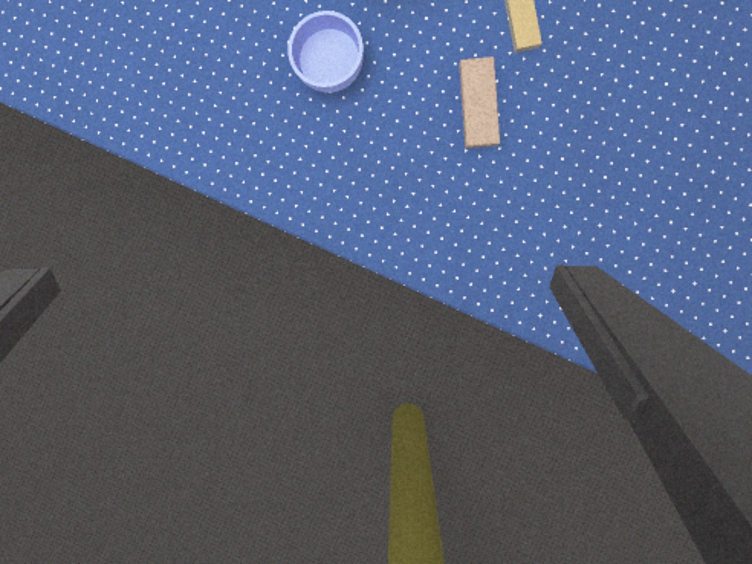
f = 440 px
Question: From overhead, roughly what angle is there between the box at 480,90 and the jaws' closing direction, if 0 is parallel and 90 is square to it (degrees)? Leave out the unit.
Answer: 86

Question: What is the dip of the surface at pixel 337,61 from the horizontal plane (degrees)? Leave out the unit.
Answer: 0

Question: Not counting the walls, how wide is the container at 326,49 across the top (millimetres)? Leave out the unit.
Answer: 51

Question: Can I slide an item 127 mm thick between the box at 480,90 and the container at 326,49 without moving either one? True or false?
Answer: false

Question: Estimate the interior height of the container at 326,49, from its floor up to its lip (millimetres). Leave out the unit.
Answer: 19

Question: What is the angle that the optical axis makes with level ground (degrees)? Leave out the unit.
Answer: 83

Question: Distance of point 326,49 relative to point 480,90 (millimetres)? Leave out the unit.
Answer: 125

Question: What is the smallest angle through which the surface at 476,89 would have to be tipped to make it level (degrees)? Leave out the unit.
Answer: 0

